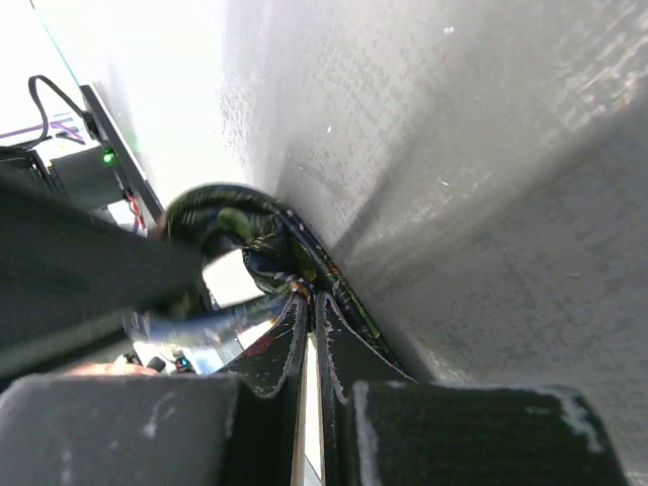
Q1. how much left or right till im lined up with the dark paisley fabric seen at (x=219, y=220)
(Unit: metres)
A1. 0.034 left

